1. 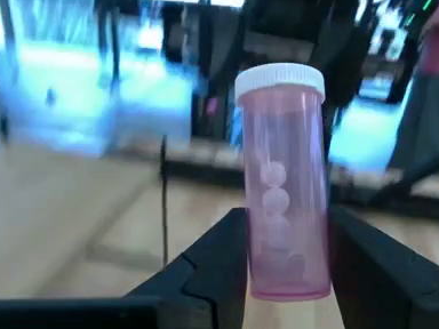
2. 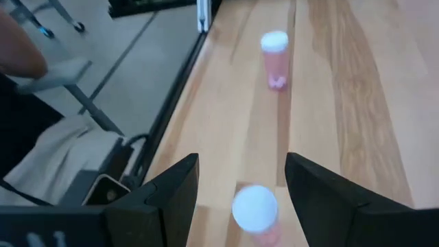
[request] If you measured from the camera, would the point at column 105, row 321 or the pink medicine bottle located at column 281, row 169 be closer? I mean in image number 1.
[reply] The point at column 105, row 321.
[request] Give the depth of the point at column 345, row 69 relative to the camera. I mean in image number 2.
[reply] 0.25 m.
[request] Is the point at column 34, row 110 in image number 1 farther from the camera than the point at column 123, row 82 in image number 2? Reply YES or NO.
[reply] YES.
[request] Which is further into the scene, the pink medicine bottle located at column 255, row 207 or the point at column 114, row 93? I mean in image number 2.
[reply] The point at column 114, row 93.
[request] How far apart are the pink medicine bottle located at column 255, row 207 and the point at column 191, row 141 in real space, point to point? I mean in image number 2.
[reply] 0.14 m.
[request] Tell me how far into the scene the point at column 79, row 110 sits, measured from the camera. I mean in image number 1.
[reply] 3.35 m.
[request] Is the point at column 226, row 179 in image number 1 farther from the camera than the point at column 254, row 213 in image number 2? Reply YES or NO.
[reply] YES.
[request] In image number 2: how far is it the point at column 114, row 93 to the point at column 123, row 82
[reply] 0.13 m.
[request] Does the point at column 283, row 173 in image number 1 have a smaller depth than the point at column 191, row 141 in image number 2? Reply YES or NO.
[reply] YES.
